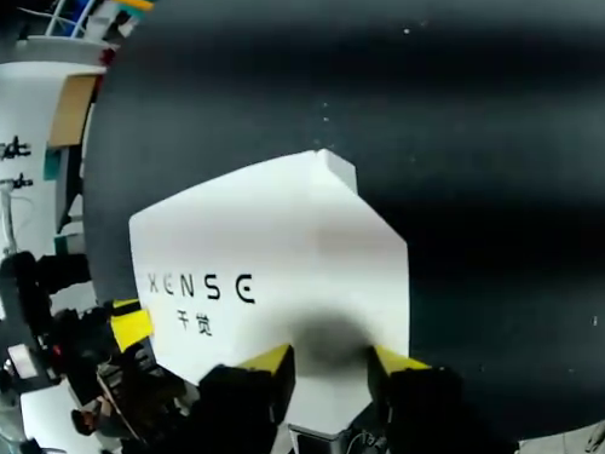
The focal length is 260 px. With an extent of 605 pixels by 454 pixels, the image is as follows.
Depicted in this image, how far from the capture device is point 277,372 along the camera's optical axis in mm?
80

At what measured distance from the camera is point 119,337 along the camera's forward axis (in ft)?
0.491

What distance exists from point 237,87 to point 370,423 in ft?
0.914

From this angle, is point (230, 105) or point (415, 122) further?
point (230, 105)

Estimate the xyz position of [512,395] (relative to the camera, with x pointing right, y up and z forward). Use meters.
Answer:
(0.130, -0.104, 0.091)

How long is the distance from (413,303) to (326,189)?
7.8cm

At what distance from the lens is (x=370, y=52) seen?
0.127 meters

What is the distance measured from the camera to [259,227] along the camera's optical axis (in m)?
0.123

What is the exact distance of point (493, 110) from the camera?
9.6cm

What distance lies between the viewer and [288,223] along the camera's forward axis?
0.115 metres

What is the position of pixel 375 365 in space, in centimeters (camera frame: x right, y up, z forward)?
(2.9, -5.7, 9.0)

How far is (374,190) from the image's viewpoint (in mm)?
133

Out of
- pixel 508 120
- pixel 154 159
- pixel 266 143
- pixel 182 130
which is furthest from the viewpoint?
pixel 154 159

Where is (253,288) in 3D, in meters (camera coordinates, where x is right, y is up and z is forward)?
(-0.026, -0.032, 0.127)

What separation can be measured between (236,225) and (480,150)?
134mm

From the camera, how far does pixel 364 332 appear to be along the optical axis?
11.0 centimetres

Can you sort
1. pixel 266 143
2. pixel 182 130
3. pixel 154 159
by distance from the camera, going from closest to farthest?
pixel 266 143
pixel 182 130
pixel 154 159

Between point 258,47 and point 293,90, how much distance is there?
0.066m

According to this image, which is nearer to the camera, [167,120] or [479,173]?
[479,173]

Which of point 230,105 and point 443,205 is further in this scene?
point 230,105

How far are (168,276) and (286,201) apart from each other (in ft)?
0.383

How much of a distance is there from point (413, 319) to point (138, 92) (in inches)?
17.49

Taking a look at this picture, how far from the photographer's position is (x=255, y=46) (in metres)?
0.172
